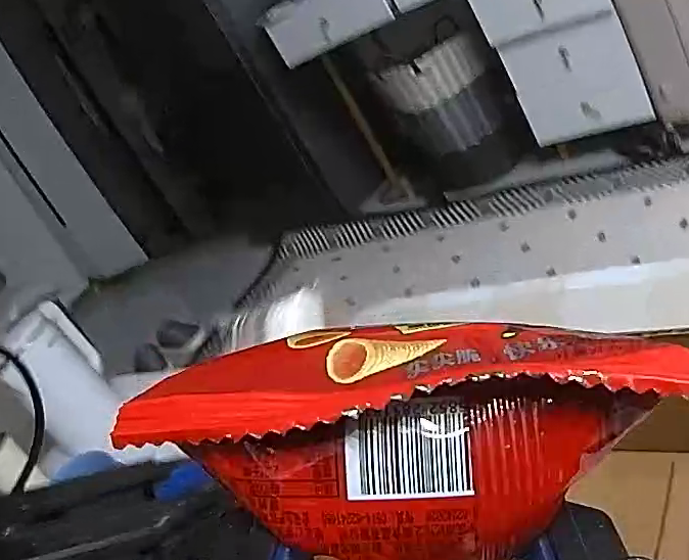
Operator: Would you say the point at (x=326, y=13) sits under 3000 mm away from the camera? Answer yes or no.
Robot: Yes
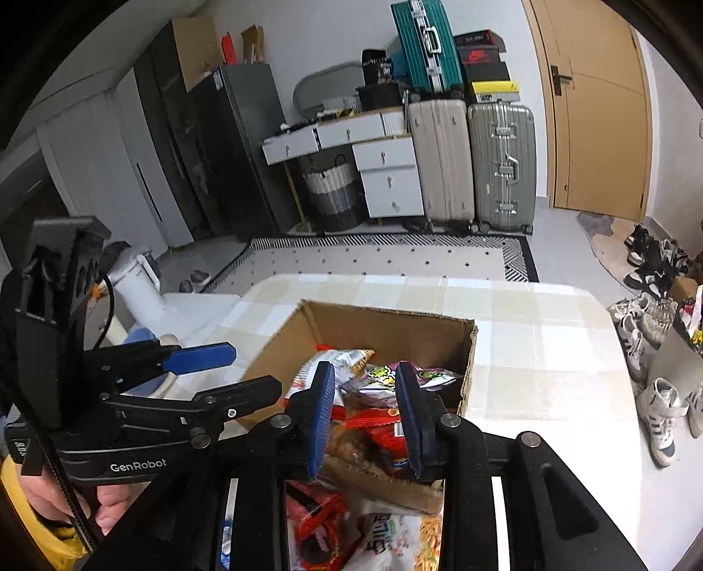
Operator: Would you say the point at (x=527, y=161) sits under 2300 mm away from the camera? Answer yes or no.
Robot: Yes
